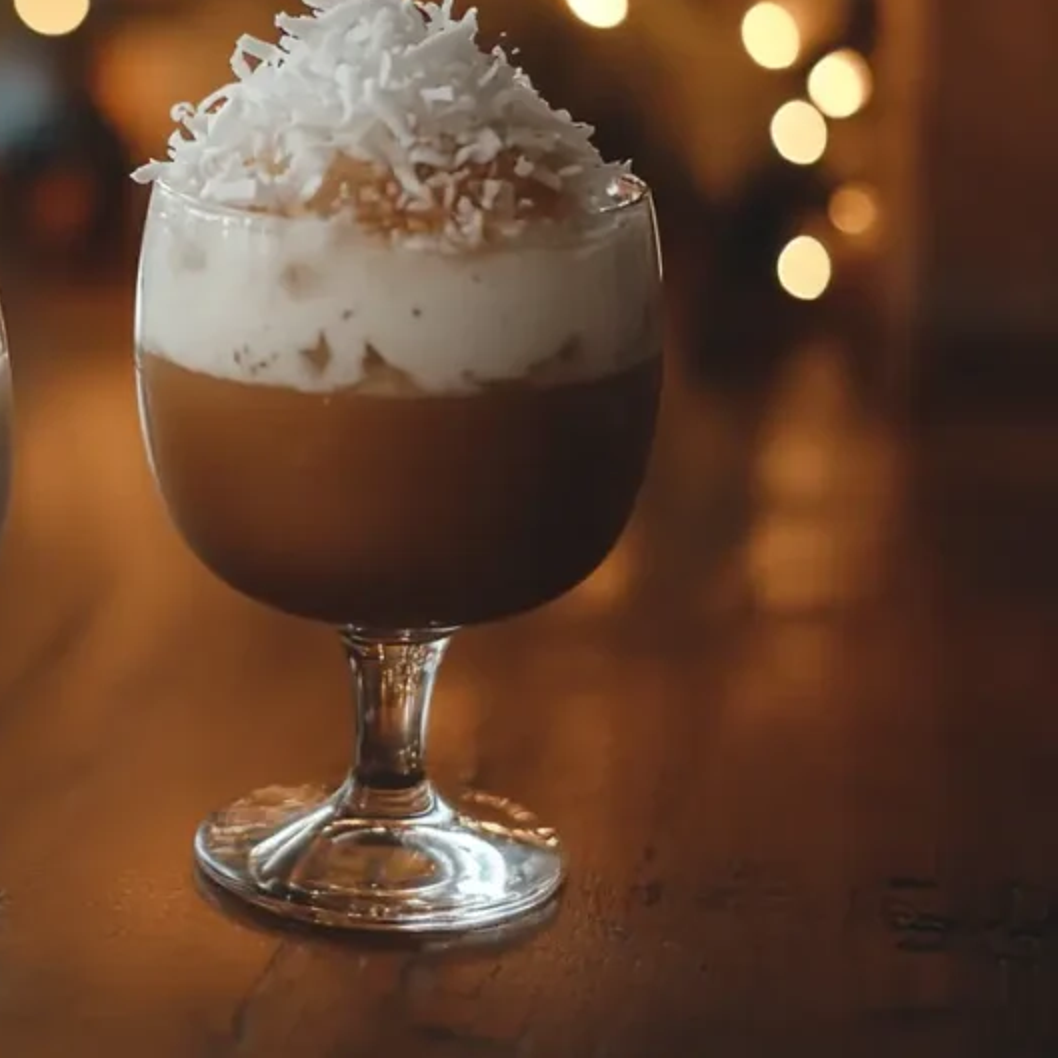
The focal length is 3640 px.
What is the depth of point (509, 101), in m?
0.596
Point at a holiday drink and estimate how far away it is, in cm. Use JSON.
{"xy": [391, 405], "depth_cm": 59.1}
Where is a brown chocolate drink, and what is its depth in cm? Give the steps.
Pixel: (401, 487)
Edge pixels: (165, 487), (635, 491)
Span in the image = sqrt((635 - 165)^2 + (491 - 487)^2) = 470 px
Physical span ≈ 7.8 cm
Distance from the camera = focal length * physical span / span in the image = 3640 * 7.8 / 470 = 60.4 cm
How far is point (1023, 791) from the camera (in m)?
0.646
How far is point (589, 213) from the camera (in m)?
0.597
